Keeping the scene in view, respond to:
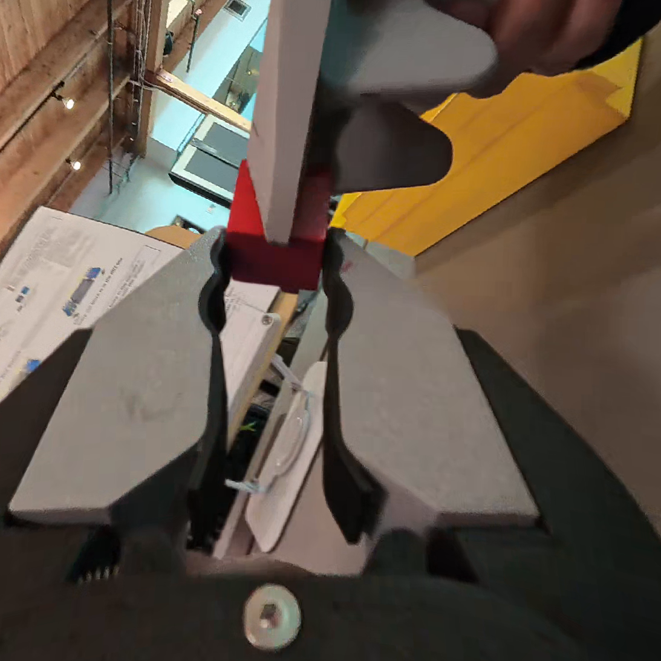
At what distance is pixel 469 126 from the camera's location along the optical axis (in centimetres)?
35.3

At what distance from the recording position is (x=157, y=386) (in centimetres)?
8.0

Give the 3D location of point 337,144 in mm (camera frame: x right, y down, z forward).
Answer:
(2, -66, 164)

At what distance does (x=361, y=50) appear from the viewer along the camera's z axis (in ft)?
0.40

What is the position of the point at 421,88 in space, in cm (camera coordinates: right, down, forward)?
(2.2, -6.2, 12.0)

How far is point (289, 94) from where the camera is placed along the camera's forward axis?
112 mm

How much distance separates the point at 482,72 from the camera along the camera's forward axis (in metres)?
0.12

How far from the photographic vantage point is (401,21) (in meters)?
0.12

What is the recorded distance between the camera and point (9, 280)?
63.4 cm

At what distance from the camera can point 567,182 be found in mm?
360

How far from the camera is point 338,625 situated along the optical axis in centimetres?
5.3

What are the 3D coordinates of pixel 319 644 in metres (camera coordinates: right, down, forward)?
(-0.002, 0.030, 0.052)
